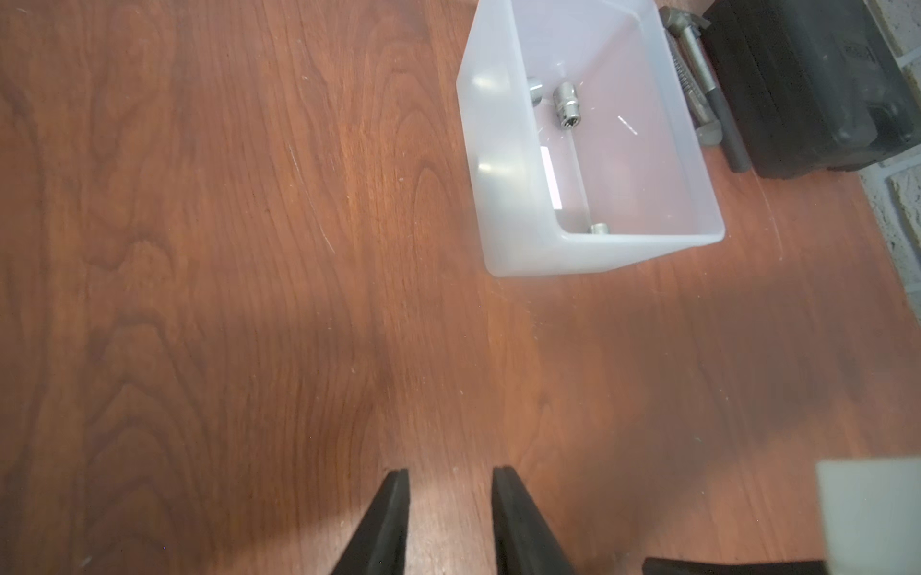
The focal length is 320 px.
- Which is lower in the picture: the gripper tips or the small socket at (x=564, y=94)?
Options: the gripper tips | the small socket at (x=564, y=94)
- the gripper tips
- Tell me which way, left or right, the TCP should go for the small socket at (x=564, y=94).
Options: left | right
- right
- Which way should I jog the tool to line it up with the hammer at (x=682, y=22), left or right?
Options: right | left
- right
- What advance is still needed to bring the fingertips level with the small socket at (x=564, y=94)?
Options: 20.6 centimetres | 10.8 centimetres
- 20.6 centimetres
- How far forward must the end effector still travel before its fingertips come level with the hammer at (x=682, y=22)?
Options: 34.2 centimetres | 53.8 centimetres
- 34.2 centimetres
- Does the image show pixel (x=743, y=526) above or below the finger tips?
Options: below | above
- below
